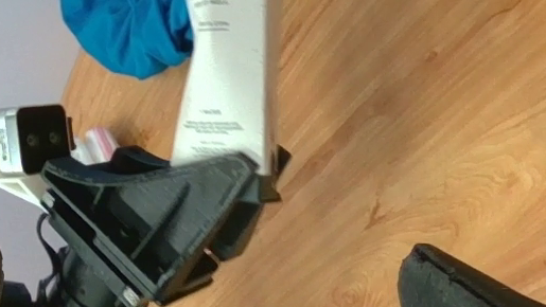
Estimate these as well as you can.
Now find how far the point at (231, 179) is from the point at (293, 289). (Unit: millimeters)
235 millimeters

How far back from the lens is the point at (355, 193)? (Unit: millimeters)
481 millimeters

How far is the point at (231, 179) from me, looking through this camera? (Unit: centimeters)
33.3 centimeters

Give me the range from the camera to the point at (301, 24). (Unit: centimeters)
53.0 centimeters

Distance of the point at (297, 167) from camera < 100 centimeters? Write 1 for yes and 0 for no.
1

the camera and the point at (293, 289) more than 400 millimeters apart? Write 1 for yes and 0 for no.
1

